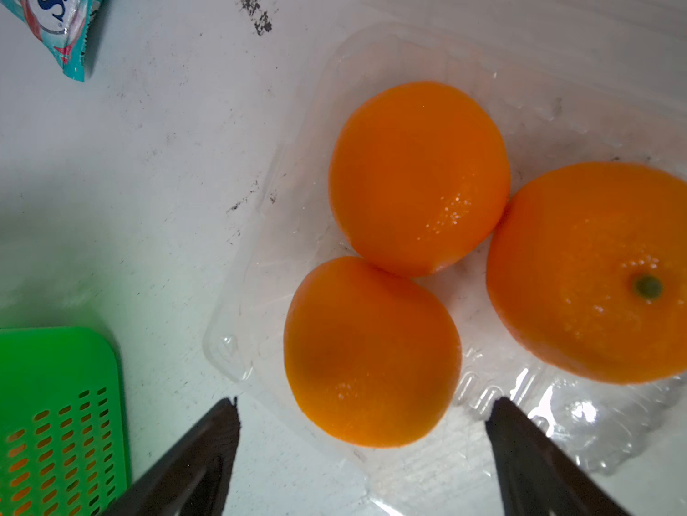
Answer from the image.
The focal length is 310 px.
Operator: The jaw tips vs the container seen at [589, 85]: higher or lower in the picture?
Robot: Lower
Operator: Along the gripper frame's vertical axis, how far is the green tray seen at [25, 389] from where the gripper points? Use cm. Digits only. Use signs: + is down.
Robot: 6.1
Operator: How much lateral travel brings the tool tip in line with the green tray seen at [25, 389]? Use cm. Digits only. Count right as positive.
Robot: -19.4
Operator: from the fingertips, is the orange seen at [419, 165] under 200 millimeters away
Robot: Yep
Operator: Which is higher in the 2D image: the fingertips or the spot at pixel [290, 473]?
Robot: The fingertips
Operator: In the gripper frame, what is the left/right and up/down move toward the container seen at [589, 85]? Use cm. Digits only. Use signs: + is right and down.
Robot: 10.4, -8.4
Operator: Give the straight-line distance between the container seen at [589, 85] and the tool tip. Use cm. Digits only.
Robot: 16.4
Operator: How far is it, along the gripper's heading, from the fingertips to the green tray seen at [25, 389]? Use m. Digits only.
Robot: 0.056
